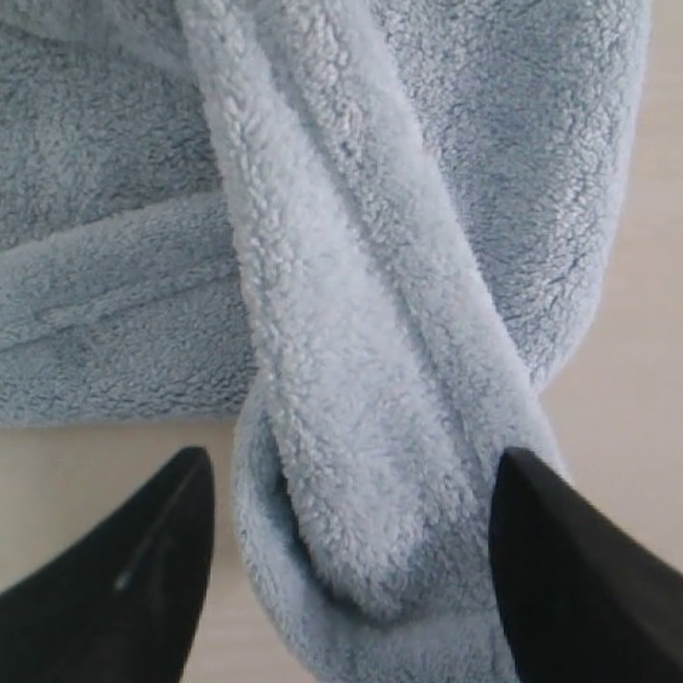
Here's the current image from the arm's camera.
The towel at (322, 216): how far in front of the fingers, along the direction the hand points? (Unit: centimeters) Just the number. 3.2
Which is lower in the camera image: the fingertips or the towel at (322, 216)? the fingertips
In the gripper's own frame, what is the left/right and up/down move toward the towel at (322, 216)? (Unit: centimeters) 0.6 left; 4.2 up
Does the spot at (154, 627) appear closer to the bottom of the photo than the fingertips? yes
